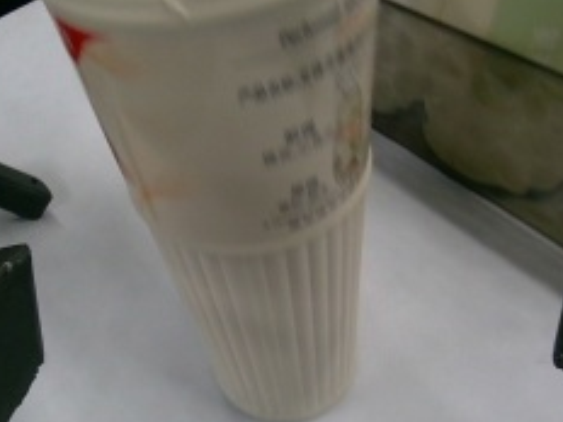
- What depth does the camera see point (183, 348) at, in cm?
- approximately 21.6cm
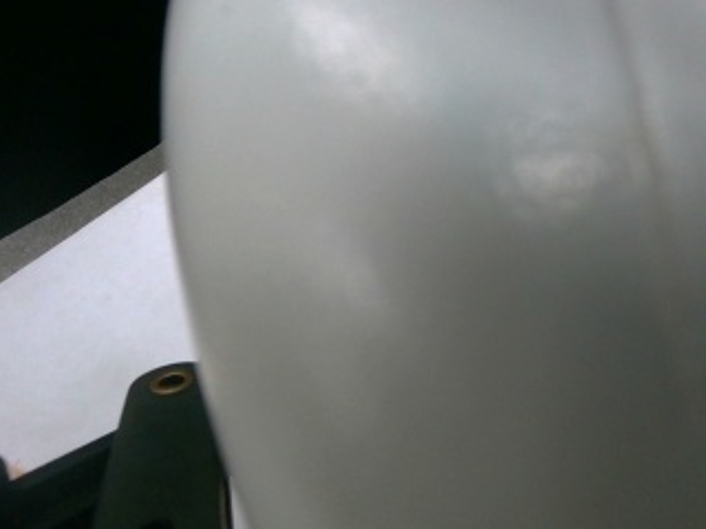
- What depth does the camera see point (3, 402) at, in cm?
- approximately 34.2cm
